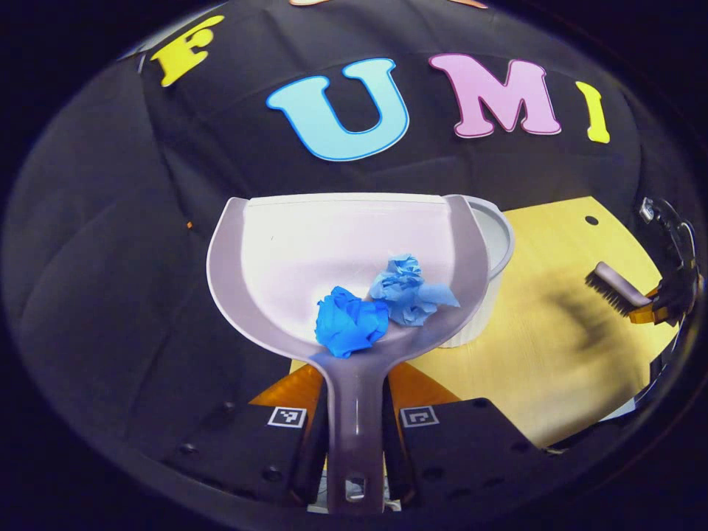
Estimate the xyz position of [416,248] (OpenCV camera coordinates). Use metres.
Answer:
(0.046, -0.014, 0.170)

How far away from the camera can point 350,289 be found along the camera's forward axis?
16.1 centimetres

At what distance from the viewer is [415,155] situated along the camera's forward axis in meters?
0.438

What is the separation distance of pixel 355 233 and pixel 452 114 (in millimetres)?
405

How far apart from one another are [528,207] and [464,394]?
61.4cm

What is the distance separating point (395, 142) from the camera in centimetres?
41.8

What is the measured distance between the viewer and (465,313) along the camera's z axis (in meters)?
0.128

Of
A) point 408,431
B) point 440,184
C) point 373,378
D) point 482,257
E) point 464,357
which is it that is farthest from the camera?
point 440,184

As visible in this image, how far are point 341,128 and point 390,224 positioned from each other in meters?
0.354

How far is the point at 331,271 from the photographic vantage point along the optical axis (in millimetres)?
165

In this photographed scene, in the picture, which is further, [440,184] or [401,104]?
[440,184]

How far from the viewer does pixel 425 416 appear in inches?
2.60

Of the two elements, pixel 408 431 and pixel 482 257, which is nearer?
pixel 408 431

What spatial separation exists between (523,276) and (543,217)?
0.272 metres

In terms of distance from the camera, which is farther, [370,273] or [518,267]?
[518,267]

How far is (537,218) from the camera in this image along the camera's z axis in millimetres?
508

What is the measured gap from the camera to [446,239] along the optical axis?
17.3 centimetres

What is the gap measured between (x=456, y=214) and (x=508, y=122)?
425 mm

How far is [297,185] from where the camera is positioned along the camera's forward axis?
517mm

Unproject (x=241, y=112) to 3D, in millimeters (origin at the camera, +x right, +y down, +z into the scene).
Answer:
(-233, -366, 353)

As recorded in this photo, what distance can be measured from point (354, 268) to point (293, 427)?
123 millimetres

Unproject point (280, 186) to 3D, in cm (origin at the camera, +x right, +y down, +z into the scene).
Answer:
(-17.5, -21.5, 51.9)

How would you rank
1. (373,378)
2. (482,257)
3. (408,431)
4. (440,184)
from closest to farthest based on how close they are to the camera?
1. (408,431)
2. (373,378)
3. (482,257)
4. (440,184)
